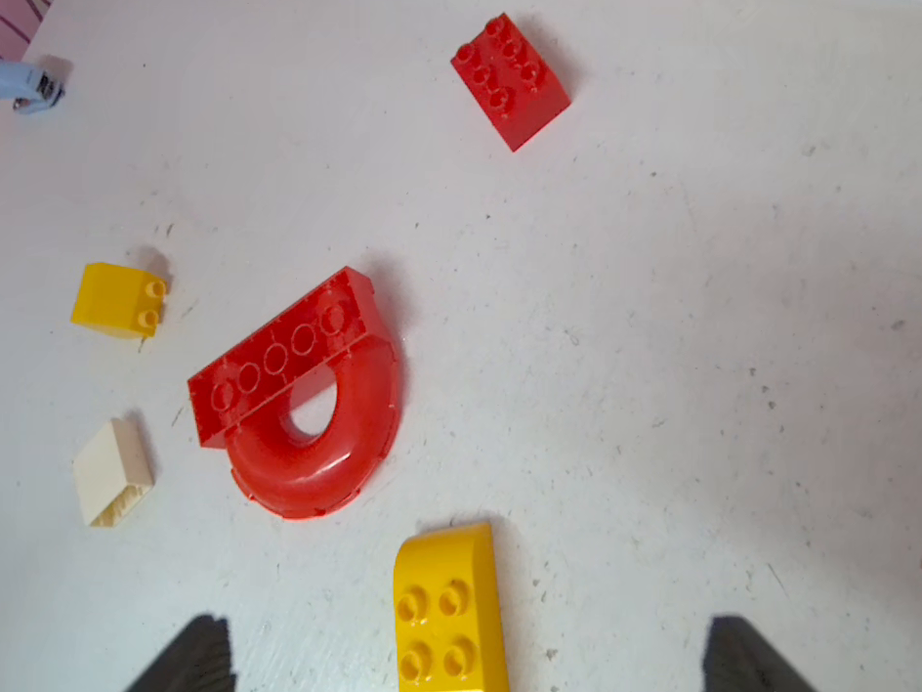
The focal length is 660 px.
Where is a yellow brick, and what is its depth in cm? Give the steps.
Position in the image: (452, 665)
Endpoints: (397, 643), (501, 631)
Apparent size = sqrt((501 - 397)**2 + (643 - 631)**2) = 105 px
True size ~ 3.6 cm
Distance = focal length * true size / apparent size = 660 * 3.6 / 105 = 22.6 cm
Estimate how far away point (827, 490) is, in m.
0.198
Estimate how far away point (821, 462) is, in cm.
20.1
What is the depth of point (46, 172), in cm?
48.8
